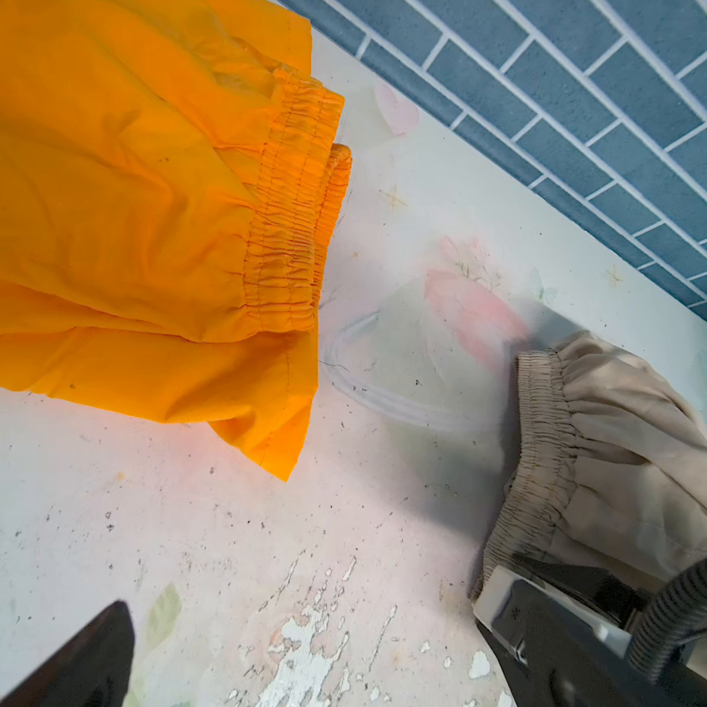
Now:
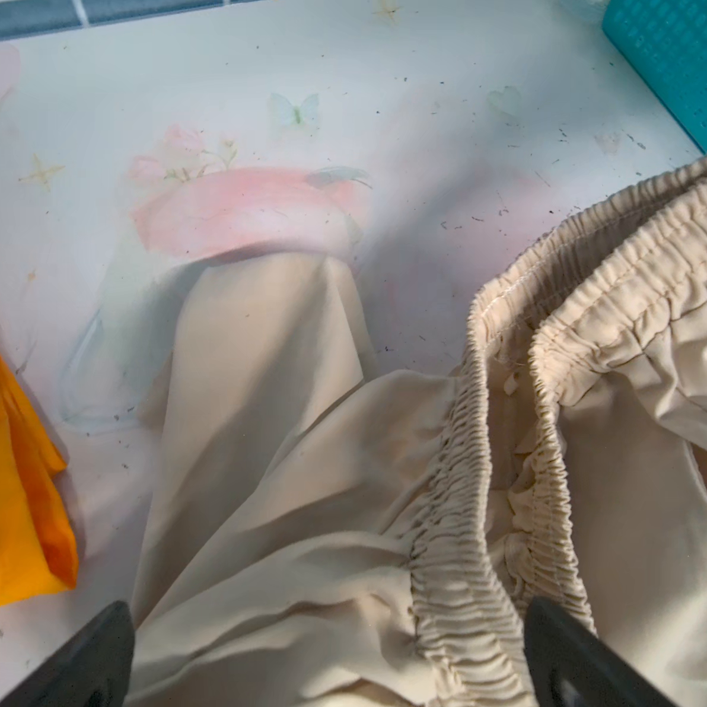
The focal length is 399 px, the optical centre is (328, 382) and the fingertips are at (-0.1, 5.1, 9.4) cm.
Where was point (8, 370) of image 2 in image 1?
[317, 302]
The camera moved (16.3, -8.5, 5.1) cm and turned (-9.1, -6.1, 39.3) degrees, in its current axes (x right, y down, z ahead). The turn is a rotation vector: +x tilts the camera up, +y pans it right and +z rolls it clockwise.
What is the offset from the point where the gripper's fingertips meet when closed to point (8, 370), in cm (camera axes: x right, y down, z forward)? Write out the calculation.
Same point in image 1: (317, 302)
Lens distortion: small
Corrected for the turn = (317, 302) rotated by (9.1, 6.1, -39.3) degrees = (285, 251)
Shift in x = 285 - 8 = 277 px
Pixels from centre = 285 - 328 = -43 px
Depth = (focal length · move right - pixels from centre · move ahead) / shift = (399 · 16.3 - (-43) · 5.1) / 277 = (6503.7 - (-219.3)) / 277 = 6723 / 277 = 24.3 cm
Right of the camera = (x - centre x) · depth / focal length = (8 - 328) · 24.3 / 399 = -19.5 cm
Down from the camera = (y - centre y) · depth / focal length = (370 - 382) · 24.3 / 399 = -0.7 cm
Offset = (right, down, depth) - fingertips = (-19.5, -0.7, 24.3) - (-0.1, 5.1, 9.4) = (-19.4, -5.8, 14.9) cm
Would the fingertips close on that exact spot? no
